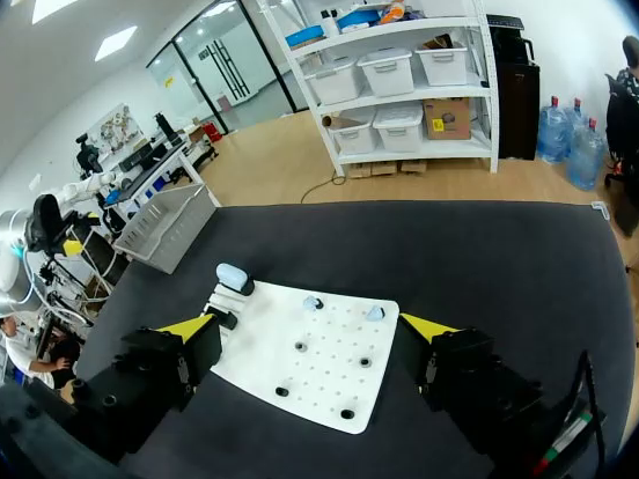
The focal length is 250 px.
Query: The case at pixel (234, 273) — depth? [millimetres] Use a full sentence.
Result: The camera is separated from the case at pixel (234, 273) by 329 mm.
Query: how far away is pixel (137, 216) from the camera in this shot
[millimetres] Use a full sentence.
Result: Looking through the camera, pixel (137, 216) is about 655 mm away.
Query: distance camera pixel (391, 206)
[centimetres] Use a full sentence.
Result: From where the picture was taken, pixel (391, 206) is about 38 cm away.
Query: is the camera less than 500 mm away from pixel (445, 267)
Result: yes
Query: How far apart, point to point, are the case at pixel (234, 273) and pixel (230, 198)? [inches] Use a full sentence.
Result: As the crow flies, the case at pixel (234, 273) to pixel (230, 198) is 86 in.
